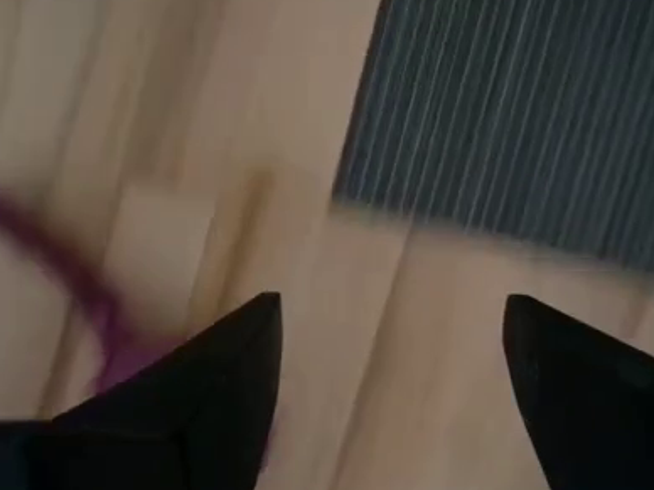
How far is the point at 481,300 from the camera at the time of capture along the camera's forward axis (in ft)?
0.909

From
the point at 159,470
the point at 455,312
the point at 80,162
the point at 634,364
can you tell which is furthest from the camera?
the point at 455,312

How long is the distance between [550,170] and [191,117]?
0.584 feet

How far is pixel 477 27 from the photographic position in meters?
0.258

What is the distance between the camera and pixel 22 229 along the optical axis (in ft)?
0.823

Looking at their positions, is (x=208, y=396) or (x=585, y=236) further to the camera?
(x=585, y=236)

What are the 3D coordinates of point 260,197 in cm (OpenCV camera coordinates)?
(-3.1, -2.2, 25.9)

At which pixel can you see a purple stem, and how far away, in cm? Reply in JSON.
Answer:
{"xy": [48, 265], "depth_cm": 25.4}

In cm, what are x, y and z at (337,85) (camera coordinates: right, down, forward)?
(0.5, -7.6, 25.5)

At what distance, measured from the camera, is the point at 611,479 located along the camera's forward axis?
0.237 ft

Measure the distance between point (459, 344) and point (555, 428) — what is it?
196 millimetres

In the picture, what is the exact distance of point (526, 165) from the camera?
0.270m

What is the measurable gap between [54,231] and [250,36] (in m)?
0.126

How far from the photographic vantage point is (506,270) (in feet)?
0.906

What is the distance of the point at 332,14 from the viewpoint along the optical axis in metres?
0.251

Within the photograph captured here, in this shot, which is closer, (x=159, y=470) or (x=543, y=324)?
(x=159, y=470)

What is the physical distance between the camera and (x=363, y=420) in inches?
11.00

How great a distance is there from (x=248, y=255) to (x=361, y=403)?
0.094 metres
